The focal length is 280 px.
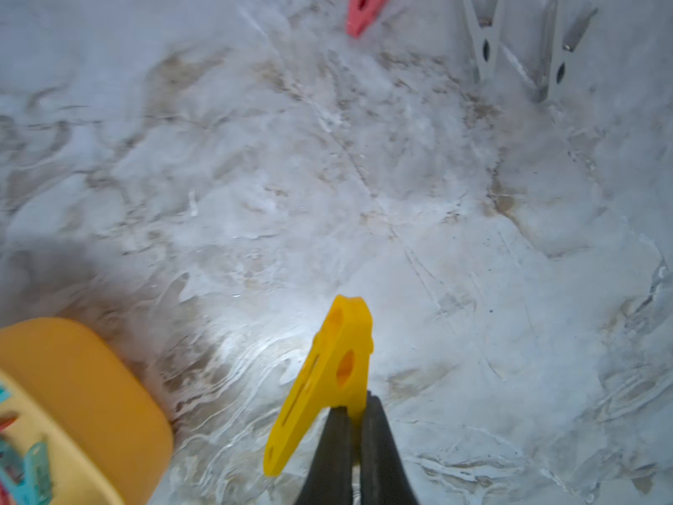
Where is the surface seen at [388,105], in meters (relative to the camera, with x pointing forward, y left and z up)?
(0.183, -0.034, 0.090)

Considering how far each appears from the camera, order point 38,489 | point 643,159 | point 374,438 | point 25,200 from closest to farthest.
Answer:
point 374,438, point 643,159, point 25,200, point 38,489

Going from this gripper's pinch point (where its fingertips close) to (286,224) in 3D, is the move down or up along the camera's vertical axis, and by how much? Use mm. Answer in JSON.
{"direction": "up", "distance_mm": 68}

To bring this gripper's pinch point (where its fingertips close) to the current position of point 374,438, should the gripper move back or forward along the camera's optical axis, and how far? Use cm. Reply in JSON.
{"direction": "back", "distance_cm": 2.2}

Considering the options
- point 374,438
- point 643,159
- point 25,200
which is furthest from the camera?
point 25,200

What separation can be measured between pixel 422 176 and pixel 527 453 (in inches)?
9.02

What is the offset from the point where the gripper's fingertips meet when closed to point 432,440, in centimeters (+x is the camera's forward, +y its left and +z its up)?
(13.1, -7.1, -9.2)

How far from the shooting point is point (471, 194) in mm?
190

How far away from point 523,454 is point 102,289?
348 millimetres

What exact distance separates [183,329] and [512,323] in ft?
0.809

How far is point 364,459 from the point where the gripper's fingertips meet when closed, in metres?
0.026

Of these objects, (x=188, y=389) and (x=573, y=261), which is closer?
(x=573, y=261)

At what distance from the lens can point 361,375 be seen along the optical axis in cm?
8.2

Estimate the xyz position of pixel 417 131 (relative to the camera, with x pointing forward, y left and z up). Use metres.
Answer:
(0.185, -0.055, 0.076)

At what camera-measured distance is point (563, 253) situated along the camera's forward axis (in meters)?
0.194

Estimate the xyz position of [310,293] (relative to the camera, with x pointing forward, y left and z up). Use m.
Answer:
(0.209, 0.018, -0.028)

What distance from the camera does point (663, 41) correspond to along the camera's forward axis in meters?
0.166

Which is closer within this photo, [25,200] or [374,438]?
[374,438]

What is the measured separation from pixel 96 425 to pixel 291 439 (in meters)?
0.161

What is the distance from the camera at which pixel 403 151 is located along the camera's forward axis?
0.188 meters

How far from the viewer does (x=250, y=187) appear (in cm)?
19.8

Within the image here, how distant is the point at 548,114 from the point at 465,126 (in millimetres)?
56

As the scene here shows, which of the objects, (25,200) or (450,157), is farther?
(25,200)

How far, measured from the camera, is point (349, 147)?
0.621 ft

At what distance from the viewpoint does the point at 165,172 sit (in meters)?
0.199

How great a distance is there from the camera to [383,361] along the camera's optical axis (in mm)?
216

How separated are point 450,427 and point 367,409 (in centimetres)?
18.3
